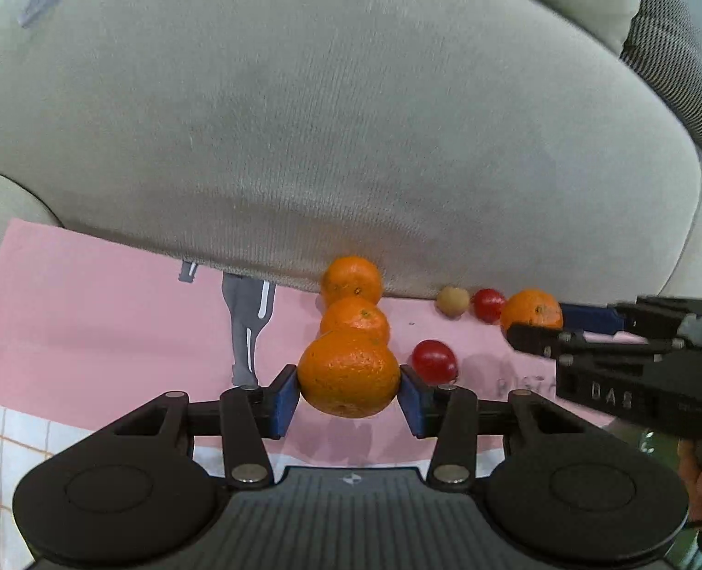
### What distance is the pink cloth at <97, 316> from the camera at? Roughly is fine.
Roughly 17 cm.

### Estimate the distance from the camera to the grey cushion at <350, 146>. Roughly is fine.
22 cm, roughly.

### Need the farther of the spot at pixel <525, 204> and the spot at pixel <600, 387> from the camera.
The spot at pixel <525, 204> is the farther one.

### How far away from the viewer does the spot at pixel <345, 175> sit? Roughly is fine.
The depth is 23 cm.

### what depth is the spot at pixel <603, 357> at
Roughly is fine.
Approximately 12 cm.

### Determine whether the spot at pixel <301, 107> is positioned at a distance of less than 33 cm from the camera. True or false?
true

